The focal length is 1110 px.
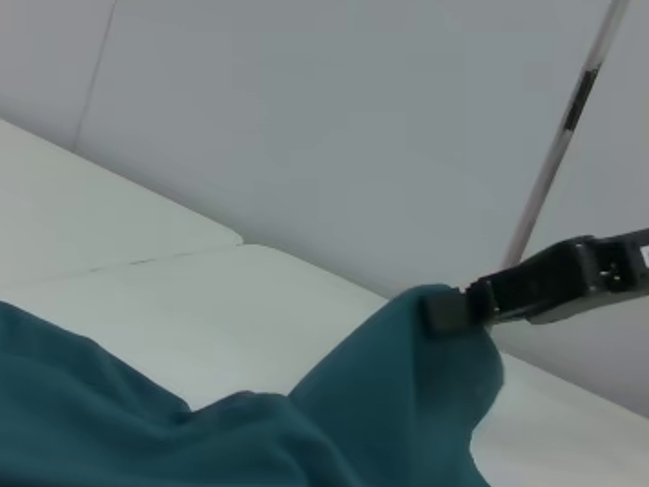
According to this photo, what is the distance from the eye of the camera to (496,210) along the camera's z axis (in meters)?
0.826

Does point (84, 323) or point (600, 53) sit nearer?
point (84, 323)

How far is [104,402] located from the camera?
1.596 feet

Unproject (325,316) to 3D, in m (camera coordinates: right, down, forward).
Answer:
(0.001, 0.049, 0.752)

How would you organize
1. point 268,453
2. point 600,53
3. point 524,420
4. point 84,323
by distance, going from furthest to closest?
point 600,53 → point 524,420 → point 84,323 → point 268,453

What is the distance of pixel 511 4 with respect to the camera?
0.809m

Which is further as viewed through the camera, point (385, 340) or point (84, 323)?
point (84, 323)

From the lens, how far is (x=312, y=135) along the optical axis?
2.870 feet

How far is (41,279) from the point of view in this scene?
0.626m

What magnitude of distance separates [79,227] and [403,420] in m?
0.345

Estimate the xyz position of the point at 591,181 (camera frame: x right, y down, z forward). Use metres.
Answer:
(0.185, -0.043, 0.801)

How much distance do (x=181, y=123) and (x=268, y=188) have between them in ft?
0.319

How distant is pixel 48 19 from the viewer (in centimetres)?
96.1

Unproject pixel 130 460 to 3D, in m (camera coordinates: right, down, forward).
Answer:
(-0.079, 0.088, 0.446)

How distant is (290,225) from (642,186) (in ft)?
0.863

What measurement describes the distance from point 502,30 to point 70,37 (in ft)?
1.232

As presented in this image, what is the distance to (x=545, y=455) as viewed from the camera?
2.117 feet

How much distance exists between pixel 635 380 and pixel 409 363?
13.78 inches

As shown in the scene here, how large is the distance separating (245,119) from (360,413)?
17.83 inches

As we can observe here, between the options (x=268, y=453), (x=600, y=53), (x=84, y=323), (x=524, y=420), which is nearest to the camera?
(x=268, y=453)

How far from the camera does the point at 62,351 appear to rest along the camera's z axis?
1.696 feet

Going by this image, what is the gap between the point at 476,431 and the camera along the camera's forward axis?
0.642 m

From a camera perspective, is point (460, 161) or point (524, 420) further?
point (460, 161)
